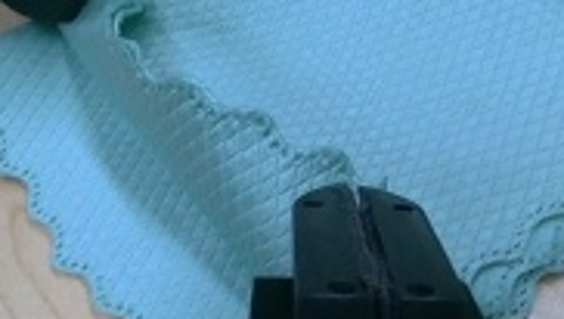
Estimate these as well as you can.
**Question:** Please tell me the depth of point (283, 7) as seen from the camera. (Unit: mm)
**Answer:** 152 mm

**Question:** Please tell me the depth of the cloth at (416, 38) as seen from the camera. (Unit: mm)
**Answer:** 148 mm

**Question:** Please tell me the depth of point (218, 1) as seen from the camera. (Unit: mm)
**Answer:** 155 mm

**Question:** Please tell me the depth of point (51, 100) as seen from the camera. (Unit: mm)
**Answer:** 154 mm

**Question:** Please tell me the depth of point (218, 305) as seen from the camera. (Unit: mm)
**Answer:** 111 mm

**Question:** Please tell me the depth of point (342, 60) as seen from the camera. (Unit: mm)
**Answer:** 143 mm

